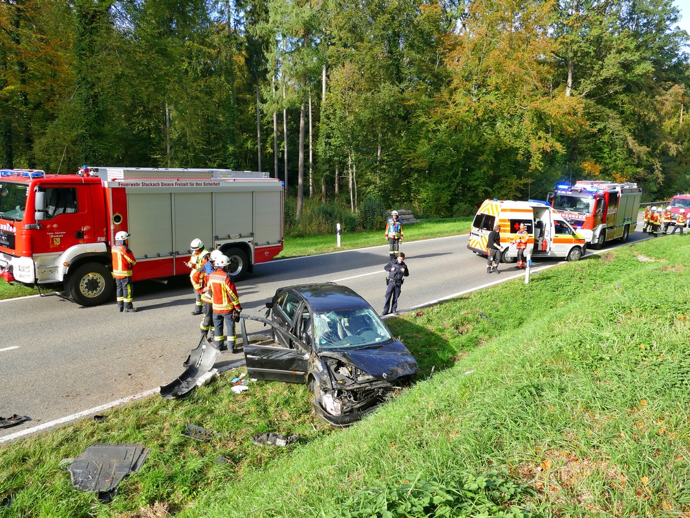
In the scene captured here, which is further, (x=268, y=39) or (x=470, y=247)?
(x=268, y=39)

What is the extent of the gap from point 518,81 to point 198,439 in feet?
108

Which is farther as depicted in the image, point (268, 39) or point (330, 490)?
point (268, 39)

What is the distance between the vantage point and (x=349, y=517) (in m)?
3.49

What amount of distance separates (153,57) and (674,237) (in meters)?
27.3

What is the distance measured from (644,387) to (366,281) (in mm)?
9031

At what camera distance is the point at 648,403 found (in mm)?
4960

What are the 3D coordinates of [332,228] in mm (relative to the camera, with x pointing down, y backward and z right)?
(-1582, -24294, -625)

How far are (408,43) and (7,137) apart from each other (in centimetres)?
2595

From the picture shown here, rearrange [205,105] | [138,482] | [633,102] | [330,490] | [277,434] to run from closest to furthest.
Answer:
[330,490], [138,482], [277,434], [205,105], [633,102]

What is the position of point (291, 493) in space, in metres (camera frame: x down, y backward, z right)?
(2.10, -4.23, -0.48)

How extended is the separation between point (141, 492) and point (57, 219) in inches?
307

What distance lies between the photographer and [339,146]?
30.6 metres

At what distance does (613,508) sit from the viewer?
3546 millimetres

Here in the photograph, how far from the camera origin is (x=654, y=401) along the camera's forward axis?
16.4 ft

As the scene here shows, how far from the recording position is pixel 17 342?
28.2ft

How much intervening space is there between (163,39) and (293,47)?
361 inches

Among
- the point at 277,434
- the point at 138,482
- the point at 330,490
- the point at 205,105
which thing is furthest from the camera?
the point at 205,105

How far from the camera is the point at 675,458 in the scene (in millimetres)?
4125

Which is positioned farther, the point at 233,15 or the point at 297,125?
the point at 297,125

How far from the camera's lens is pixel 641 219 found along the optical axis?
3505 cm

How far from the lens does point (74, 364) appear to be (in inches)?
307

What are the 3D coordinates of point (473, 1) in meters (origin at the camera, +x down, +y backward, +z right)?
(-19.29, -35.22, 9.67)
